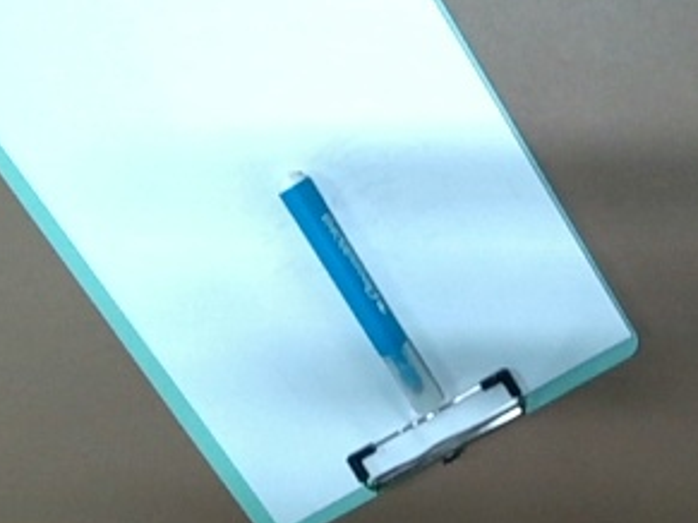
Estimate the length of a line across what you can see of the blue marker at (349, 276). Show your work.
True size ≈ 13.2 cm
Edge pixels: (292, 183), (433, 411)
Apparent size = √((433 - 292)² + (411 - 183)²) = 268 px
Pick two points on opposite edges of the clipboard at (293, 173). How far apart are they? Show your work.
True size ≈ 22.0 cm
Edge pixels: (101, 309), (468, 51)
Apparent size = √((468 - 101)² + (309 - 51)²) = 449 px
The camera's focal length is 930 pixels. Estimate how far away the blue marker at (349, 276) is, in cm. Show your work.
Depth = focal length × true size / apparent size = 930 × 13.2 / 268 = 45.8 cm
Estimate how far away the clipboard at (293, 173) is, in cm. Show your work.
Depth = focal length × true size / apparent size = 930 × 22.0 / 449 = 45.6 cm
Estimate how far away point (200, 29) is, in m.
0.42
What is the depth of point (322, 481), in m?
0.48
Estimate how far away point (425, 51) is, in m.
0.42
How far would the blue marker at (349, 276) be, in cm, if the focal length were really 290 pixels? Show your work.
Depth = focal length × true size / apparent size = 290 × 13.2 / 268 = 14.3 cm
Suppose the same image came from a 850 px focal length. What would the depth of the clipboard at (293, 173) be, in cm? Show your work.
Depth = focal length × true size / apparent size = 850 × 22.0 / 449 = 41.6 cm
